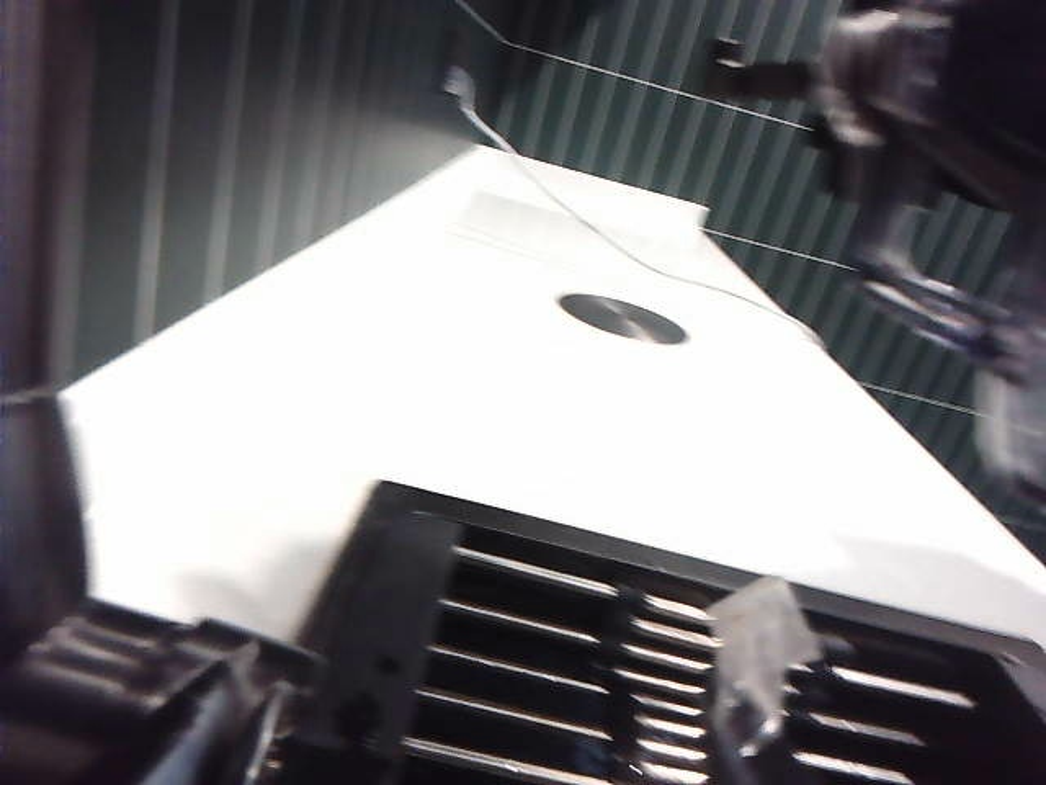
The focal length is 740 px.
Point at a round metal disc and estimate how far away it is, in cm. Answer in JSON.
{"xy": [608, 314], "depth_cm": 88.6}
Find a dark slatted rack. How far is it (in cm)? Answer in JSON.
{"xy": [558, 658], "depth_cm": 39.4}
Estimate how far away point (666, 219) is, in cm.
181.9
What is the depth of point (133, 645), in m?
0.156
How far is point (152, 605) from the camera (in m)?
0.289
